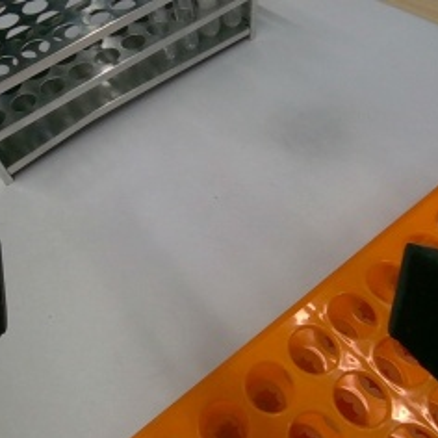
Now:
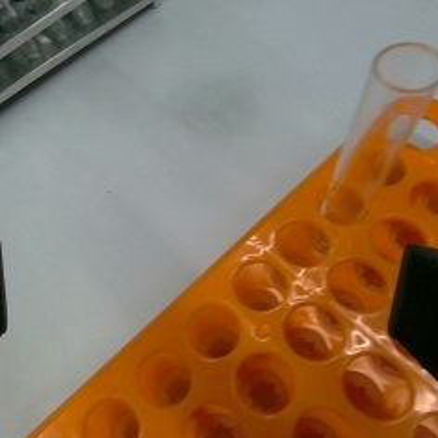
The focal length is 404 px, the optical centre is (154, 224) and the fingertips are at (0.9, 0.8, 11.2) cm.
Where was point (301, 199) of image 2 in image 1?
[421, 214]
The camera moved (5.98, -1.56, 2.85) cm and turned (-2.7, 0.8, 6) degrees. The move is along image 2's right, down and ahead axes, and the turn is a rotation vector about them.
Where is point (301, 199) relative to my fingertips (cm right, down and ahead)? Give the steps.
In image 1: (421, 214)
Lens distortion: small
With the camera's turn undone = (421, 214) rotated by (2.7, -0.8, -6) degrees = (411, 168)
Shift in x = 411 − 301 = 110 px
Pixels from centre = 411 − 154 = 257 px
Depth = (focal length × move right − pixels from centre × move ahead) / shift = (404 × 5.98 − 257 × 2.85) / 110 = (2415.92 − 732.45) / 110 = 1683.47 / 110 = 15.3 cm
Right of the camera = (x − centre x) × depth / focal length = (301 − 154) × 15.3 / 404 = 5.6 cm
Down from the camera = (y − centre y) × depth / focal length = (199 − 224) × 15.3 / 404 = -0.9 cm
Offset = (right, down, depth) − fingertips = (5.6, -0.9, 15.3) − (0.9, 0.8, 11.2) = (4.7, -1.7, 4.1) cm
Between the fingers? no
